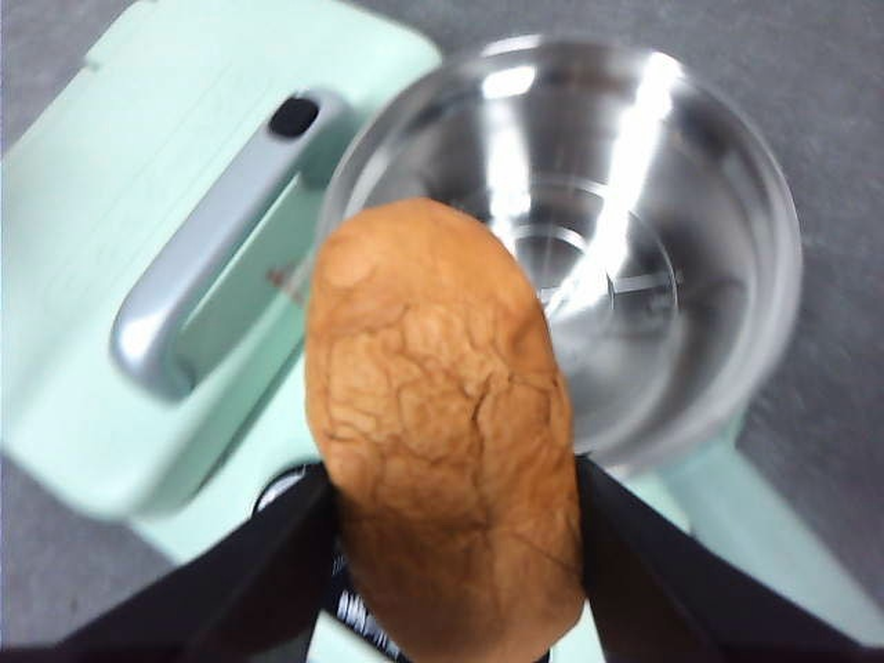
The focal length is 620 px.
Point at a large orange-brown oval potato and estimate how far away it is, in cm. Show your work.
Position in the image: (439, 408)
Edge pixels: (329, 469), (567, 402)
Apparent span = sqrt((567 - 329)**2 + (469 - 402)**2) = 247 px
Real span ~ 4.4 cm
Depth = focal length * real span / apparent span = 620 * 4.4 / 247 = 11.0 cm
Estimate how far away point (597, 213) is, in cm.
25.4
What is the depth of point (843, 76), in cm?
36.9
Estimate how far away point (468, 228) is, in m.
0.117
